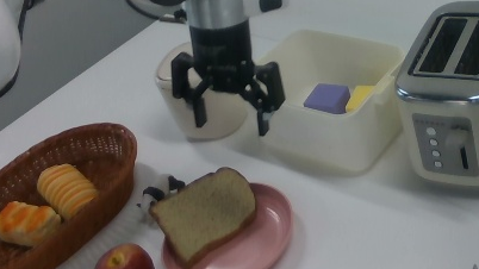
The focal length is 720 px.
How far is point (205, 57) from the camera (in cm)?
89.2
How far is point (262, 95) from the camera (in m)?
0.950
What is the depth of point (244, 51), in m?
0.905
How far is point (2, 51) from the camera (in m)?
0.607
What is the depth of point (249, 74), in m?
0.918
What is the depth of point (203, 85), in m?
0.939
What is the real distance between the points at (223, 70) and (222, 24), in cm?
8.6
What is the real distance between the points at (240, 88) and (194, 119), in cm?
9.9
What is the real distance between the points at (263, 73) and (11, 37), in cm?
34.6
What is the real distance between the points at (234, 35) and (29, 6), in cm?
23.4
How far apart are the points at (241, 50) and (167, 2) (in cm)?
14.6
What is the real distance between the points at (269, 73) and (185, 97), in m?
0.139
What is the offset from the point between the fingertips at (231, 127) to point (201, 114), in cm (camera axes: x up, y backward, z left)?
1.7, -0.5, 4.1
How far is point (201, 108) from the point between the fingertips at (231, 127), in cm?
4.8
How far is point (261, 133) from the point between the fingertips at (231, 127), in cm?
5.0
